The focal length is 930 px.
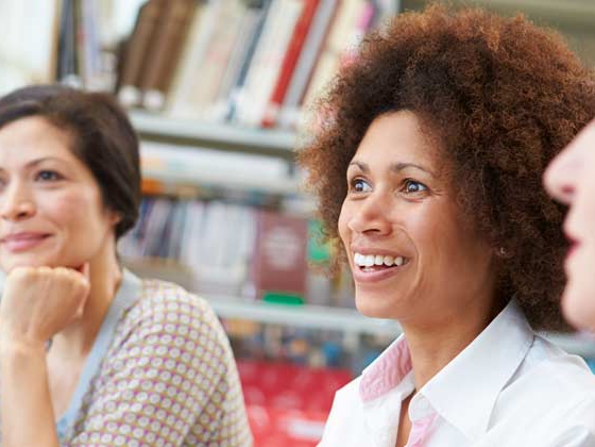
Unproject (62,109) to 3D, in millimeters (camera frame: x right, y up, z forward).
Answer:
(-477, 232, 1878)

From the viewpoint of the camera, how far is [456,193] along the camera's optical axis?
4.13ft

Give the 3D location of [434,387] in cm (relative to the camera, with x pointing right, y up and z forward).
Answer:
(18, -22, 125)

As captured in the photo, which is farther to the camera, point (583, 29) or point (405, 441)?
point (583, 29)

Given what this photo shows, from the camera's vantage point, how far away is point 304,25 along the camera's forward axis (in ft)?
8.37

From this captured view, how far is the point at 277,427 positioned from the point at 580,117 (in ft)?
4.52

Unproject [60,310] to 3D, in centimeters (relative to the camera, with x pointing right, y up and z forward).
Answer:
(-44, -16, 170)

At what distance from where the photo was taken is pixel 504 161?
124cm

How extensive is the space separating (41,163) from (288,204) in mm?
1084

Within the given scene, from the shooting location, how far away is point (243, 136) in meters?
2.57

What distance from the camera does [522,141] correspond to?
1.24m

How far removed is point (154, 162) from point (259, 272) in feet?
1.41

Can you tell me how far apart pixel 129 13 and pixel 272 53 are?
55cm

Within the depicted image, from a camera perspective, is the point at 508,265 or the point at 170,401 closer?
the point at 508,265

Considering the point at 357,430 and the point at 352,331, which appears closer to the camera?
the point at 357,430

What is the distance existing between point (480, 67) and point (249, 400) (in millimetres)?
1510

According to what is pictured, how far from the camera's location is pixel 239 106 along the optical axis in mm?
2591

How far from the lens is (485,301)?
1.31 meters

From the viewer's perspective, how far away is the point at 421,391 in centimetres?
126

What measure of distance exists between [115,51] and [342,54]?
120cm

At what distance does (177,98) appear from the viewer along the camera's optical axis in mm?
2606

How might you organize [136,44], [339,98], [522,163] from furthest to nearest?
[136,44] > [339,98] > [522,163]

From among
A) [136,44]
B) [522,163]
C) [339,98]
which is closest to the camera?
[522,163]
